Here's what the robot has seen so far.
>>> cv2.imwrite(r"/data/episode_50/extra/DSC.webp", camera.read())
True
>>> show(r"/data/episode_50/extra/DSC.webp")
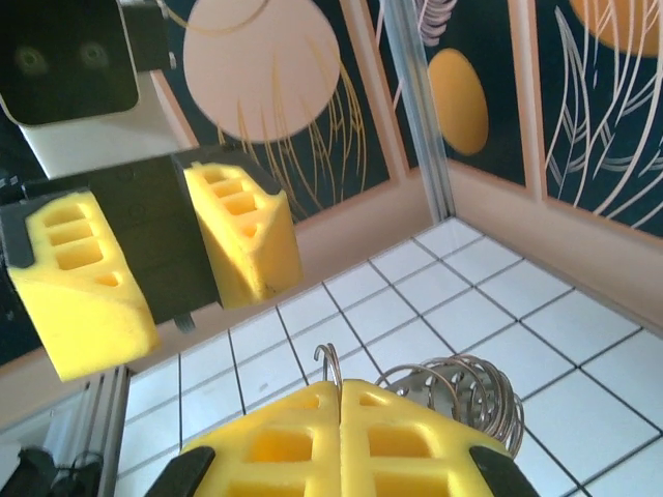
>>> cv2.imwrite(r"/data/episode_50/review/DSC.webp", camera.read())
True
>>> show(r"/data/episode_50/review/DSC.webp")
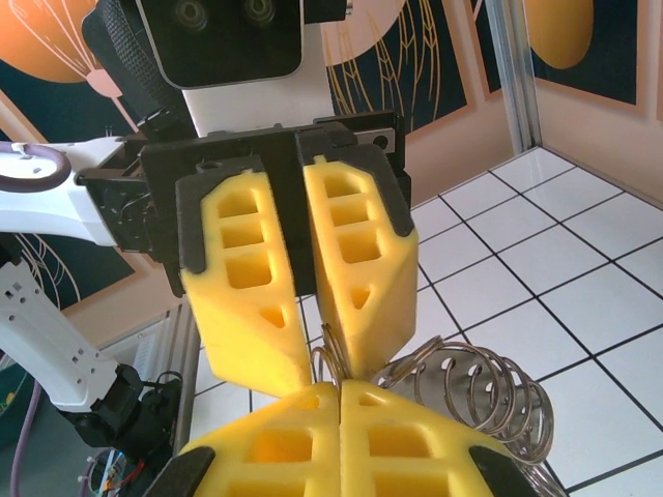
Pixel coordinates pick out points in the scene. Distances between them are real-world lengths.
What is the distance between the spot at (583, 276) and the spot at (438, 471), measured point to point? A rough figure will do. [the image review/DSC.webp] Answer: 53 cm
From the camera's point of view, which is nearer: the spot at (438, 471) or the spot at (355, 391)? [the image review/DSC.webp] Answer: The spot at (438, 471)
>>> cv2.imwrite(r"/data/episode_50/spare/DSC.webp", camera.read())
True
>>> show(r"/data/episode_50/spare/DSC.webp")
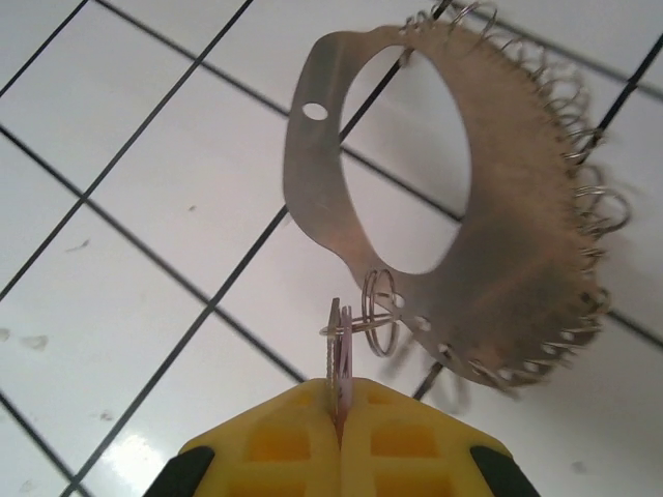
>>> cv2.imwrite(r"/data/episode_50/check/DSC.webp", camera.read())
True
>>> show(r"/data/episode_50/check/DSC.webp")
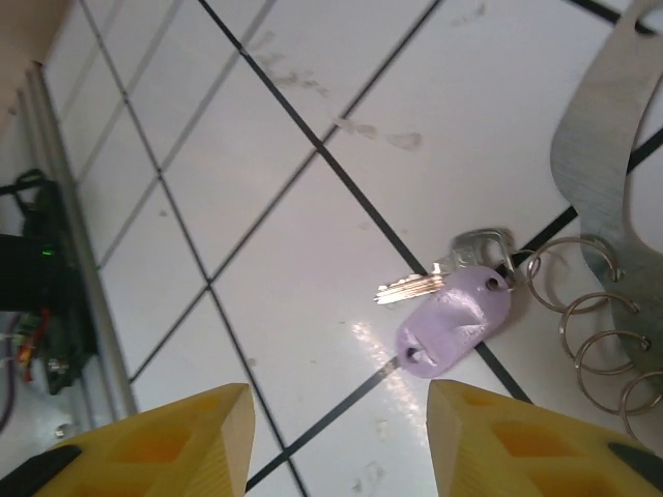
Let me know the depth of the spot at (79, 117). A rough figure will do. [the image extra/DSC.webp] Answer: 14 cm
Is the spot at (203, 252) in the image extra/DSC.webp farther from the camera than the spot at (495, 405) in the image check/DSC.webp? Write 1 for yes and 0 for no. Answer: 1
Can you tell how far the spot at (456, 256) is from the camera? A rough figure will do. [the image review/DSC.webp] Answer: 62 cm
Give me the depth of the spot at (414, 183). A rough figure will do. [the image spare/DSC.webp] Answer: 19 cm
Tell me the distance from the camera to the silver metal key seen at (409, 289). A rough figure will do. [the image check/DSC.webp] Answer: 16 cm
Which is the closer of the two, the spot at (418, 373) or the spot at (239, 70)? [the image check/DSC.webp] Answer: The spot at (418, 373)
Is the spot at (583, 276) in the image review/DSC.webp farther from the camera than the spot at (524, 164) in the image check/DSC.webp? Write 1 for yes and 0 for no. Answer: 1
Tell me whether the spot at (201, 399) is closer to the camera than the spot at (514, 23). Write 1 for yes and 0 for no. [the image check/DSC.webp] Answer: 1
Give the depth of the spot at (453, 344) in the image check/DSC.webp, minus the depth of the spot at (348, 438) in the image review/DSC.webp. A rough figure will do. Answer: 8 cm
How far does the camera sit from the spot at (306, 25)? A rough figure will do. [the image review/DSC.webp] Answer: 13 cm
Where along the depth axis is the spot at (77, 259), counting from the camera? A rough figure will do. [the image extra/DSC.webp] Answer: 11 cm
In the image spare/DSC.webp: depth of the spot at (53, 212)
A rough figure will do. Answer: 22 cm
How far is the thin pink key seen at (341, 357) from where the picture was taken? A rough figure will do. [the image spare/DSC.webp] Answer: 8 cm
